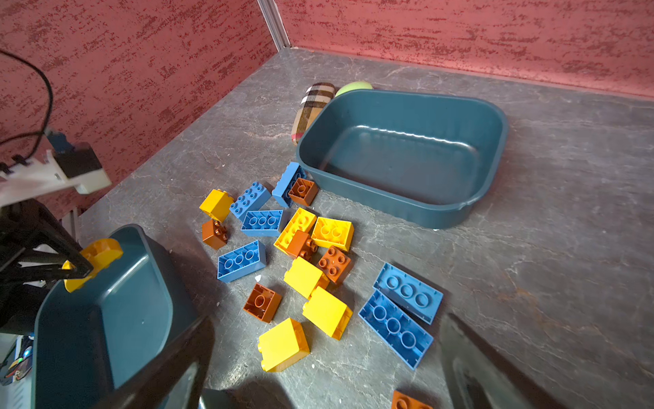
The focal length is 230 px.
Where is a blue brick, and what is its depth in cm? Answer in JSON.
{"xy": [389, 321], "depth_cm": 22.7}
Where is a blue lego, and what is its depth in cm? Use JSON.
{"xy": [407, 291], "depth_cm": 24.4}
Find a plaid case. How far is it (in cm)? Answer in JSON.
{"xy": [318, 95], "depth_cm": 44.9}
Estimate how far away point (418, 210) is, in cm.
23.7
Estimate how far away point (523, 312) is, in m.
0.213
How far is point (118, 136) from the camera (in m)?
0.585
